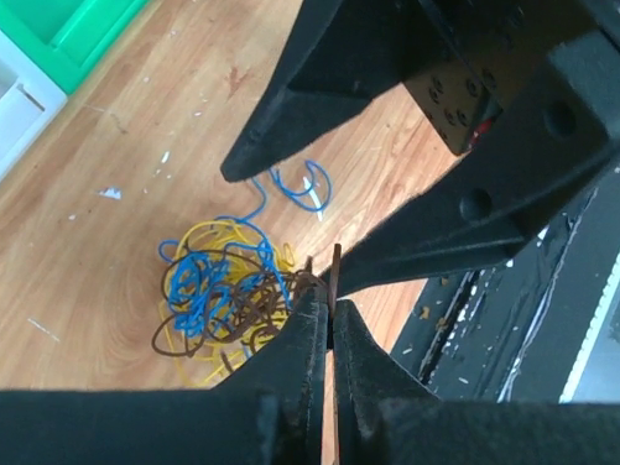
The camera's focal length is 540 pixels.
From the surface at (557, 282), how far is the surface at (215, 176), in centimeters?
29.8 cm

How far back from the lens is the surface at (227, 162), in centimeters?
19.2 cm

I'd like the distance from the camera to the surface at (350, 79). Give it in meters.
0.182 m

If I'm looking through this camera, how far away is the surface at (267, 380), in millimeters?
86 mm

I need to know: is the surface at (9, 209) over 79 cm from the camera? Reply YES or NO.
NO

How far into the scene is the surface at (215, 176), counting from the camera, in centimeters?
37.4 cm

